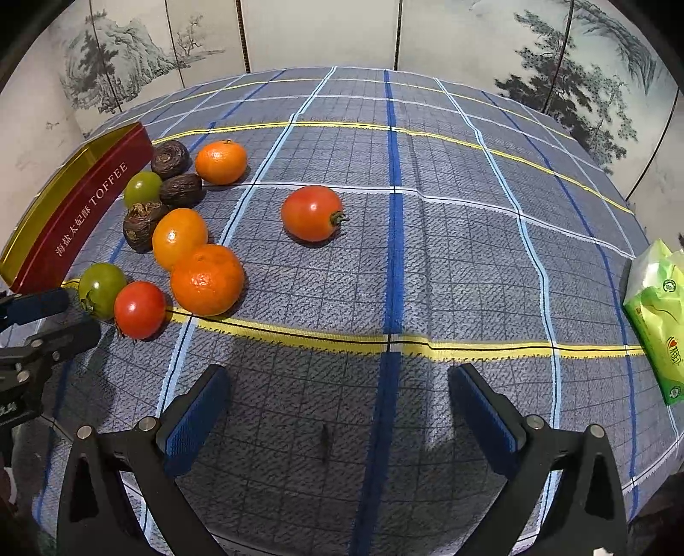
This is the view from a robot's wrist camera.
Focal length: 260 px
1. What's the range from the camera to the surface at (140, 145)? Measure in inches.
8.0
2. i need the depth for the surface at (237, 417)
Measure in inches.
4.1
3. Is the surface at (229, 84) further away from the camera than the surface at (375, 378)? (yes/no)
Yes
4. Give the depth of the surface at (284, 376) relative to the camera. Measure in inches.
4.5
